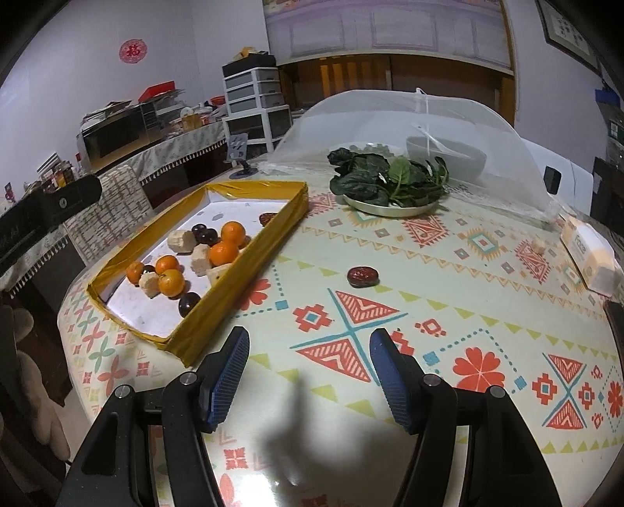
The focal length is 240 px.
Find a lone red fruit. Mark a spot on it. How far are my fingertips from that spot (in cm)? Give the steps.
Where the fingertips would meet: pixel (310, 335), depth: about 12.9 cm
Lone red fruit: pixel (362, 276), depth: about 23.3 cm
Forward = object depth - fingertip depth = 23.3 - 12.9 = 10.4 cm
Right of the fingertips: about 5.2 cm
Down from the fingertips: about -3.0 cm
Straight-line distance = sqrt(forward^2 + right^2 + down^2) = sqrt(10.4^2 + 5.2^2 + (-3.0)^2) = 12.0 cm
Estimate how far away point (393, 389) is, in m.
0.081
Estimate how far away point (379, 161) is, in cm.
34.0
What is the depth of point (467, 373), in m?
0.152
